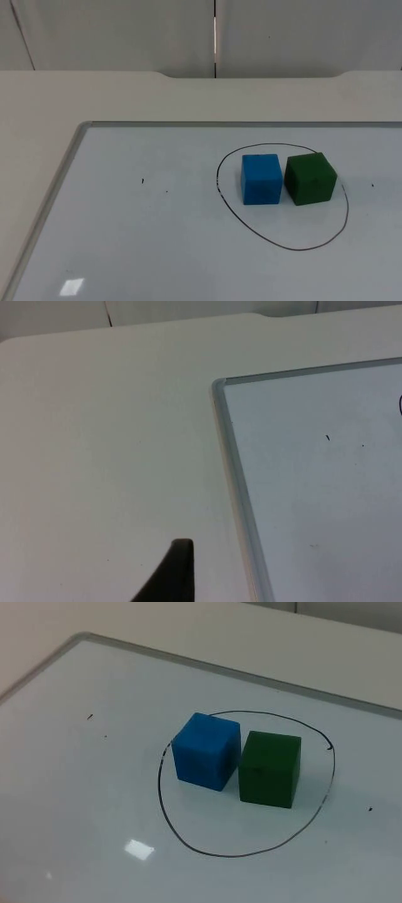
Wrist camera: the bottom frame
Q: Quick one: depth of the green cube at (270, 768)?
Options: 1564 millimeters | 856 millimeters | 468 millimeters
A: 468 millimeters
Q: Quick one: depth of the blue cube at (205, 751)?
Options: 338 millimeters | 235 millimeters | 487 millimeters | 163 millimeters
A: 487 millimeters
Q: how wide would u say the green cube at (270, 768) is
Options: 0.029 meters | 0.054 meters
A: 0.054 meters
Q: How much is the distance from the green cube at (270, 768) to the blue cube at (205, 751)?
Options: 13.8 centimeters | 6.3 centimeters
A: 6.3 centimeters
